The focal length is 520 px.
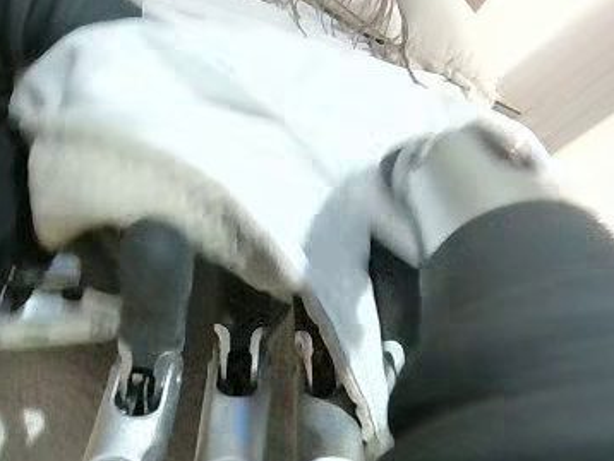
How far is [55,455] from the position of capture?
28.1 cm

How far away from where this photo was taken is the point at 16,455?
276 mm

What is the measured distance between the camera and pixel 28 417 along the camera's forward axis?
11.18 inches

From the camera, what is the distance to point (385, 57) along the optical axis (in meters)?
1.349
